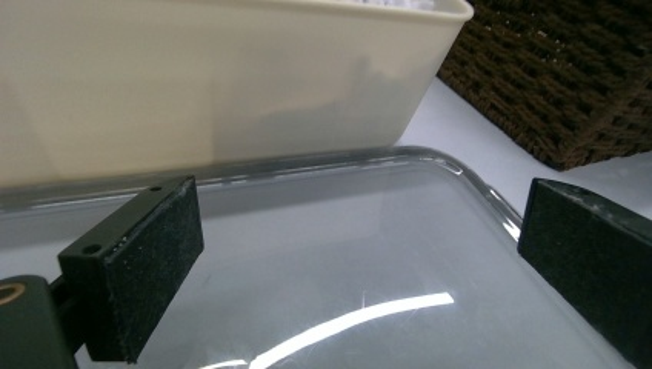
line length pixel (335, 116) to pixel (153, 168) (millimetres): 81
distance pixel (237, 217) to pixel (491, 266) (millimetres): 109
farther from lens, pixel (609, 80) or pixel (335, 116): pixel (609, 80)
